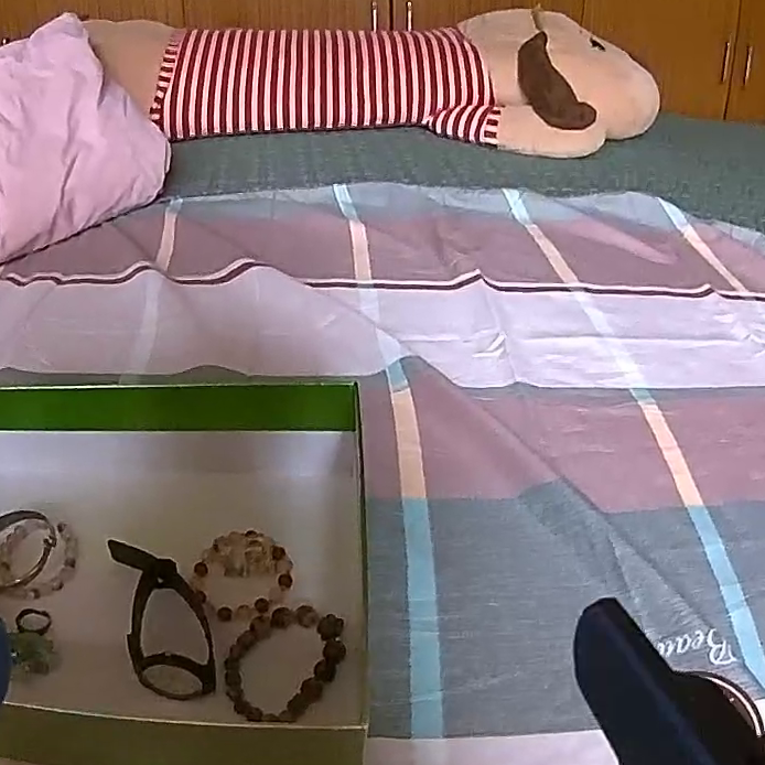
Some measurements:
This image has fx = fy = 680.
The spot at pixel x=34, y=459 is 1.6 cm above the bed.
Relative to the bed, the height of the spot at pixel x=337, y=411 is 5.2 cm.
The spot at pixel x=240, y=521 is 0.0 cm above the bed.
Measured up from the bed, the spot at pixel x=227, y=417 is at 4.9 cm.
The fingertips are 19.1 cm off the bed.
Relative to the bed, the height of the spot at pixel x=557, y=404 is 0.0 cm.
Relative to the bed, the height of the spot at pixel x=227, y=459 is 1.8 cm.
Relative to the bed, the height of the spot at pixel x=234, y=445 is 2.8 cm.
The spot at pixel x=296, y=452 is 2.3 cm above the bed.
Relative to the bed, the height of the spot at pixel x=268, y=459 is 1.7 cm.
